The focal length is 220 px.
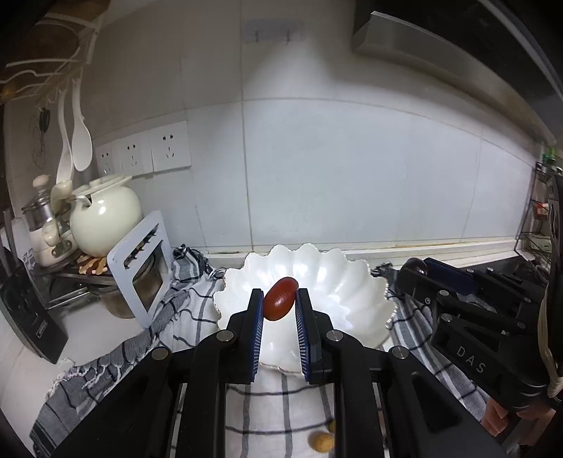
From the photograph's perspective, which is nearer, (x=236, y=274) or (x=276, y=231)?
(x=236, y=274)

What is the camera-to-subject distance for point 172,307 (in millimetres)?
348

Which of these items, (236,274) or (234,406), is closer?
(234,406)

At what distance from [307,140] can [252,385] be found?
406 mm

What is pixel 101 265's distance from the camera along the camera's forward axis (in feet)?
0.911

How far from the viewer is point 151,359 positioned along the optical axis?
6.0 cm

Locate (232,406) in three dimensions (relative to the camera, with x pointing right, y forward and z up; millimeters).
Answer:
(-61, 217, -219)

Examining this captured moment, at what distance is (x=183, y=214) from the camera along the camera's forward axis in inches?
16.74

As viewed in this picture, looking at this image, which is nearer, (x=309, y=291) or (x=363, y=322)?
(x=363, y=322)

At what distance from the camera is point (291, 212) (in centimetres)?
43.0

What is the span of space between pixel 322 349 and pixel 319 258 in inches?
14.48

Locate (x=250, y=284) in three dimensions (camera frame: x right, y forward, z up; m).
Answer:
(-0.051, 0.388, -0.083)

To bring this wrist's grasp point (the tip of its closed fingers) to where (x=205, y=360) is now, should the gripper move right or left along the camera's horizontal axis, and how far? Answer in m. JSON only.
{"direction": "left", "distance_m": 0.025}

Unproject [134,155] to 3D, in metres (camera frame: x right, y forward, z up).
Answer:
(-0.299, 0.350, 0.174)

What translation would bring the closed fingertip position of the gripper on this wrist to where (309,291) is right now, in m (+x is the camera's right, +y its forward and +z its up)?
(0.061, 0.279, -0.066)

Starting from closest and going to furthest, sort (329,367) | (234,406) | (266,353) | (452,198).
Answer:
(329,367)
(234,406)
(266,353)
(452,198)

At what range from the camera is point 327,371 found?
0.212 ft

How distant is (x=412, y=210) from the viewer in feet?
1.397

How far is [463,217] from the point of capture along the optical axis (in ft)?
1.418

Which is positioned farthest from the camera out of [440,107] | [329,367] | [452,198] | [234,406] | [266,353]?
[452,198]

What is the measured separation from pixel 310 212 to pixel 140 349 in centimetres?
40.9

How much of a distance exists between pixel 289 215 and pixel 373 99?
0.290 meters

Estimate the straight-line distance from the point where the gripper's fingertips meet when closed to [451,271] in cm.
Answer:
13.9

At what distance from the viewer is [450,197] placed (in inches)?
15.98

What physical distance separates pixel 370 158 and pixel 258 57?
28.5 cm

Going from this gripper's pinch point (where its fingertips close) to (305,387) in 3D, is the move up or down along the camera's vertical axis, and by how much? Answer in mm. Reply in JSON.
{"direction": "down", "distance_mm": 167}

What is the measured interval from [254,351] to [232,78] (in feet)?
1.325
